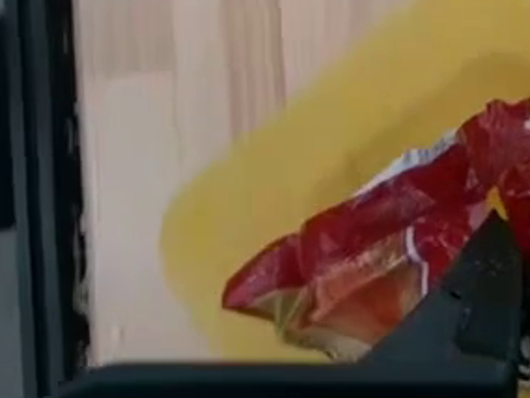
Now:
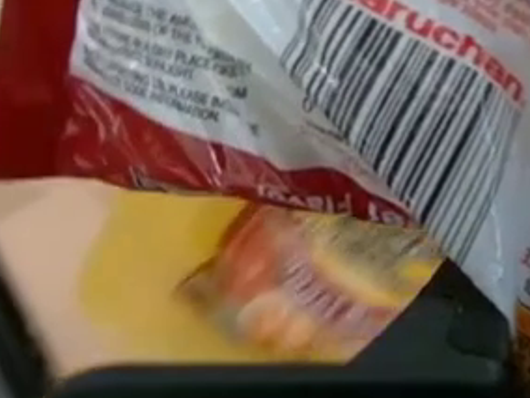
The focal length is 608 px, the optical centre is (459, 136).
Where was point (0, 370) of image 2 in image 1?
[23, 254]
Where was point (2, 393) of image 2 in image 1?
[13, 281]
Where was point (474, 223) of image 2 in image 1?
moved
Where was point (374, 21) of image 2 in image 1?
out of view
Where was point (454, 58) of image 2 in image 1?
out of view
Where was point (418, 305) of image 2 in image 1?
on the gripper
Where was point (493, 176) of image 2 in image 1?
out of view
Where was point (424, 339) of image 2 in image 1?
on the gripper
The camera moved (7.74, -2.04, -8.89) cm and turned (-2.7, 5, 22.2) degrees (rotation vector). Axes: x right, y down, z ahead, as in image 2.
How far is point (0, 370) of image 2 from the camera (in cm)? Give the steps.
Match in image 1: (23, 254)
Lens distortion: too large to triangulate
Estimated depth ≈ 32.9 cm
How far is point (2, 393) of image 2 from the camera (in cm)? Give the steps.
Match in image 1: (13, 281)
Lens distortion: too large to triangulate
Estimated depth ≈ 33.1 cm
